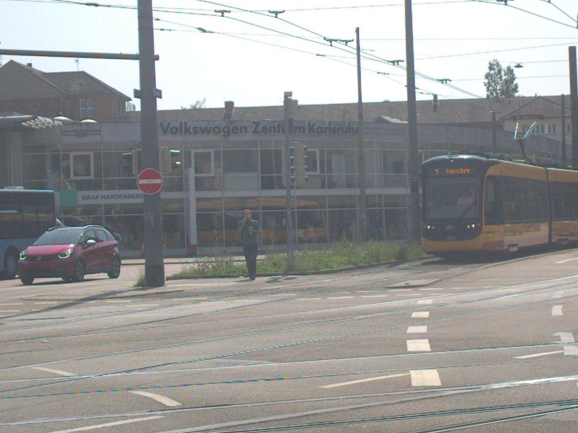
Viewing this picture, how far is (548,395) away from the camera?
494 inches

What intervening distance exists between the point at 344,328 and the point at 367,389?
7.92 m

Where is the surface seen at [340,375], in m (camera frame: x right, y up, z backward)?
(0.48, -1.48, -14.81)

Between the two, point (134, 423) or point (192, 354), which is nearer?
point (134, 423)

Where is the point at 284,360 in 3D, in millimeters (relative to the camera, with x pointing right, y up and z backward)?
(-53, -1494, -16630)

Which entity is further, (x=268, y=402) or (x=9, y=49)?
(x=9, y=49)

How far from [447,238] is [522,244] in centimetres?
366

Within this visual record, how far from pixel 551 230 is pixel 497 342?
41.1 m

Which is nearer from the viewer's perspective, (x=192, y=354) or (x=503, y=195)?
(x=192, y=354)

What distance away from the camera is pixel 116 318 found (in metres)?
25.0

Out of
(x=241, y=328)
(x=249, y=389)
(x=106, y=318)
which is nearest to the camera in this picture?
(x=249, y=389)

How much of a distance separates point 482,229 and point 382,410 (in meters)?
38.4

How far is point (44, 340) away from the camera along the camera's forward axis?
20.8m

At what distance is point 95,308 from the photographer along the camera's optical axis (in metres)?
27.8

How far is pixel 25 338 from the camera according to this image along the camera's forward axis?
21031mm

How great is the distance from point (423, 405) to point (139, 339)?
28.3ft

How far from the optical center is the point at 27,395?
1387cm

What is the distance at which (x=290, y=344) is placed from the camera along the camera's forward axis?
1870 cm

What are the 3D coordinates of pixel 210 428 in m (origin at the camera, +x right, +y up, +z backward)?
(-0.56, -1.50, -11.33)

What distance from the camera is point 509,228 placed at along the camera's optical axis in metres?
50.7

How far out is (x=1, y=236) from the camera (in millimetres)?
48644

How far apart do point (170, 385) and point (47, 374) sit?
1.83 metres

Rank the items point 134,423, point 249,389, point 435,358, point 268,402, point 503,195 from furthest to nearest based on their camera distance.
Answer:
point 503,195, point 435,358, point 249,389, point 268,402, point 134,423
